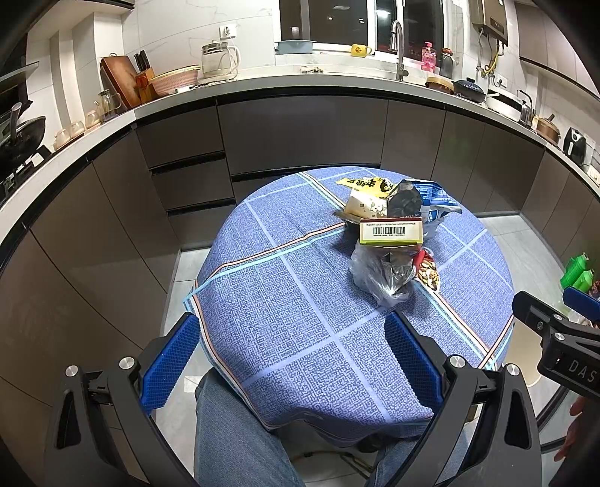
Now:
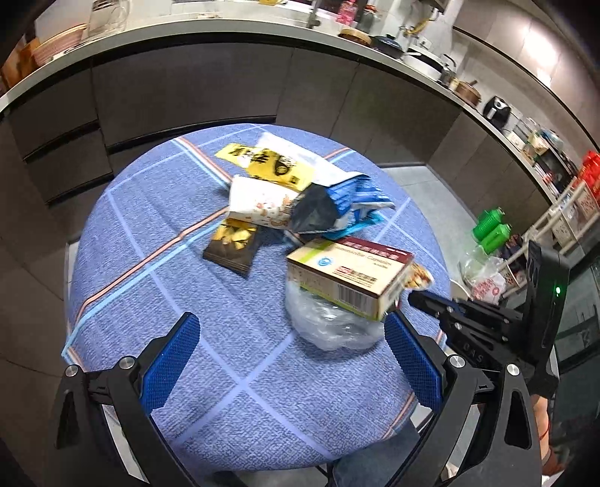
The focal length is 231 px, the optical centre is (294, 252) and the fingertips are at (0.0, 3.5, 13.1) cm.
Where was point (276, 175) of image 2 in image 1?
[382, 191]
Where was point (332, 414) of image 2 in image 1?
[397, 376]
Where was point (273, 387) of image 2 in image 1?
[357, 344]
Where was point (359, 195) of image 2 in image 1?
[435, 199]
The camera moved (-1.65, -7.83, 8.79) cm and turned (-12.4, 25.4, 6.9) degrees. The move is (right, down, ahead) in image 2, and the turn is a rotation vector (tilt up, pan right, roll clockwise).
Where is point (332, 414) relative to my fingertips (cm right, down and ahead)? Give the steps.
In image 1: (397, 376)
Lens distortion: too large to triangulate
Depth by eye: about 18.1 cm
Right of the camera: about 3.7 cm
Down from the camera: about 15.7 cm
Offset = (right, down, depth) - fingertips = (3.7, 15.7, 18.1) - (0.0, 3.5, 13.1) = (3.7, 12.2, 5.0) cm
Between the fingers? no
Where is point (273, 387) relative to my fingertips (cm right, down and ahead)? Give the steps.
In image 1: (357, 344)
Lens distortion: too large to triangulate
Depth by eye: about 18.8 cm
Right of the camera: about -1.9 cm
Down from the camera: about 12.6 cm
Offset = (right, down, depth) - fingertips = (-1.9, 12.6, 18.8) - (0.0, 3.5, 13.1) = (-1.9, 9.1, 5.7) cm
Between the fingers? no
